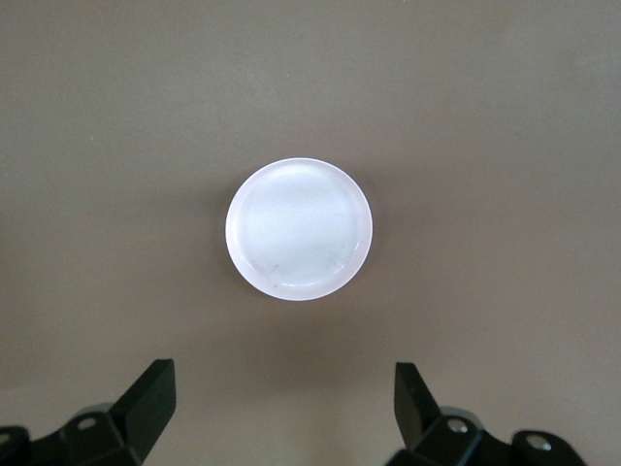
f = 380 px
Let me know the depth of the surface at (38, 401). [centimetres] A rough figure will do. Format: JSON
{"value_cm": 51}
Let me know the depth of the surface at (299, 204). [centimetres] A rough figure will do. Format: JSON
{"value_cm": 48}
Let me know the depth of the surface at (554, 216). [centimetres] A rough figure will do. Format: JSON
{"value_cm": 52}
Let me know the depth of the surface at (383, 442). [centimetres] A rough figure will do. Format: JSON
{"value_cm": 58}
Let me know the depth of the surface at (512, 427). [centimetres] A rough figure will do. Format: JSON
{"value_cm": 60}
